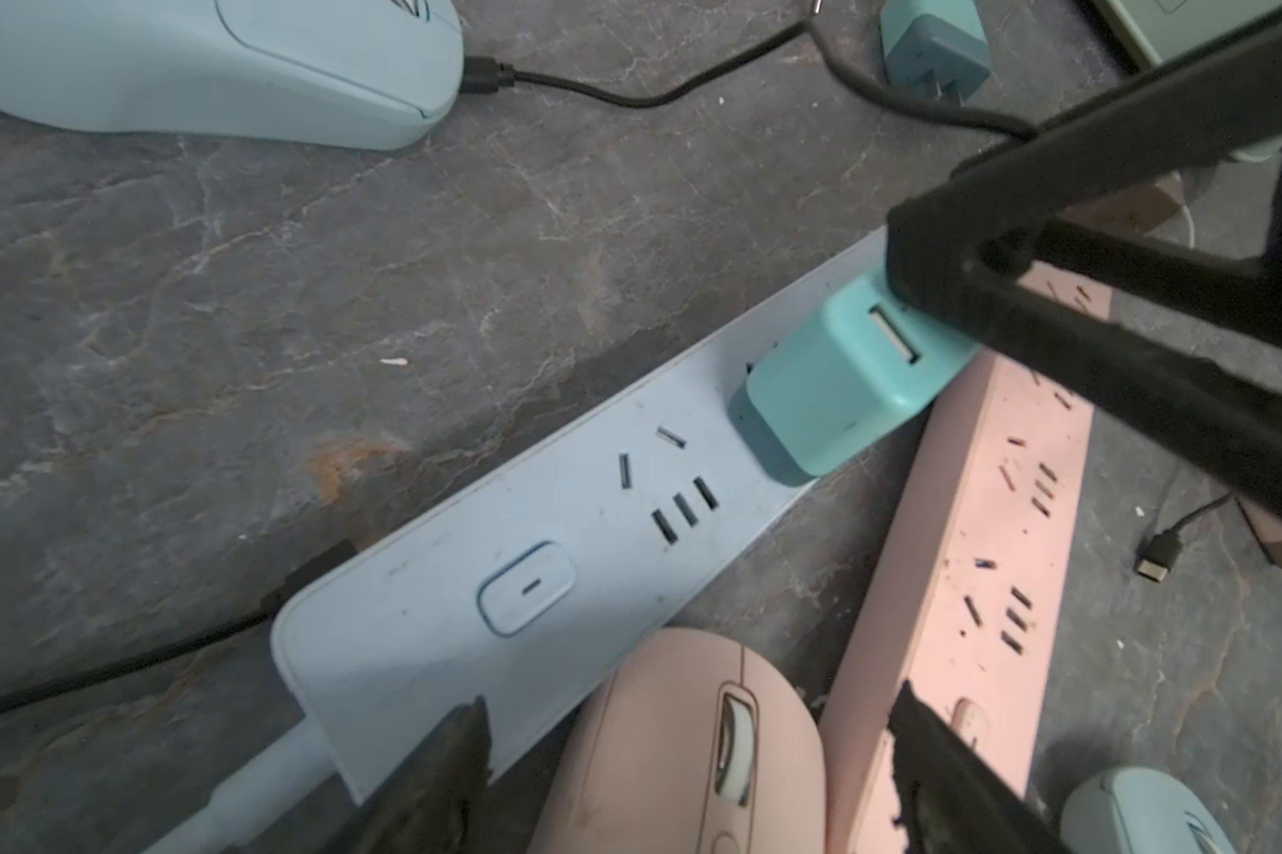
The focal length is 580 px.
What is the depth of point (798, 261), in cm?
20.8
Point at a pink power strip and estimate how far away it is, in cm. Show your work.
Location: (992, 580)
Edges: (857, 620), (1050, 656)
Span in pixels = sqrt((1050 - 857)^2 + (656 - 620)^2) = 196 px
Physical span: about 5.3 cm
Distance = focal length * physical span / span in pixels = 580 * 5.3 / 196 = 15.7 cm
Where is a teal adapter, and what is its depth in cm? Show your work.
Location: (841, 383)
Edges: (808, 321), (903, 423)
Span in pixels = sqrt((903 - 808)^2 + (423 - 321)^2) = 139 px
Physical span: about 2.4 cm
Distance = focal length * physical span / span in pixels = 580 * 2.4 / 139 = 10.0 cm
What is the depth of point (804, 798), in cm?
12.2
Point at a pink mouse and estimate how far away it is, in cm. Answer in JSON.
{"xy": [671, 800], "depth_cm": 10.9}
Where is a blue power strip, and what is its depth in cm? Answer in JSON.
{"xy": [436, 593], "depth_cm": 10.6}
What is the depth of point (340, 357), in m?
0.138
